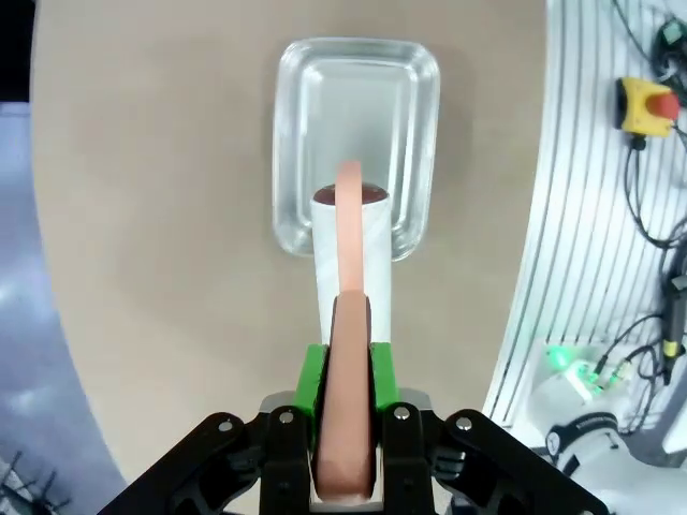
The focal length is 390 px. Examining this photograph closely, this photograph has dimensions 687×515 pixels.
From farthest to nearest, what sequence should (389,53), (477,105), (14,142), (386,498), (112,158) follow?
(14,142)
(112,158)
(477,105)
(389,53)
(386,498)

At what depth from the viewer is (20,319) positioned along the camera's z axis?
5.458 feet

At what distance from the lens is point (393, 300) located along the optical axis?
0.41 meters

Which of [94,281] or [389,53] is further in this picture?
[94,281]

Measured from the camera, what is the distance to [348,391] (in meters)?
0.12

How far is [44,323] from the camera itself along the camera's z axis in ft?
5.48

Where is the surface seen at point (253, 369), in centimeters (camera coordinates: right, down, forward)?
(-10.8, 12.9, 45.5)

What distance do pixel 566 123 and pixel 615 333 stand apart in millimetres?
377

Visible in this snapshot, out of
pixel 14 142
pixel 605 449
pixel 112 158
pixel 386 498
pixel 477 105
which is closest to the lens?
pixel 386 498

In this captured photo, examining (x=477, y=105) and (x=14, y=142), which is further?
(x=14, y=142)

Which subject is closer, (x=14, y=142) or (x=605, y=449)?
(x=605, y=449)

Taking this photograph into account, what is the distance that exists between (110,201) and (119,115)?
10.0 cm

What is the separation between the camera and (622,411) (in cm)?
50.8

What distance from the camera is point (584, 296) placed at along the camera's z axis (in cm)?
54.4

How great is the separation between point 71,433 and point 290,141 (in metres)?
2.77

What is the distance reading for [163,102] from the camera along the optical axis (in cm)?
35.1

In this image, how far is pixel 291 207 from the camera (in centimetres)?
32.9

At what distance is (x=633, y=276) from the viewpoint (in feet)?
1.73

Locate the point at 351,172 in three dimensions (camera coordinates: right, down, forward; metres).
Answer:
(0.004, -0.042, 0.178)

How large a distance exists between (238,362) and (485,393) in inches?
12.11

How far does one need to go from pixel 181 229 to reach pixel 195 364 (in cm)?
17.7

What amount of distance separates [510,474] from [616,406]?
0.62 m

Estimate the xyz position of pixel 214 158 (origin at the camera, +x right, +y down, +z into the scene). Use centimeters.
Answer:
(-12.9, -10.6, 36.9)
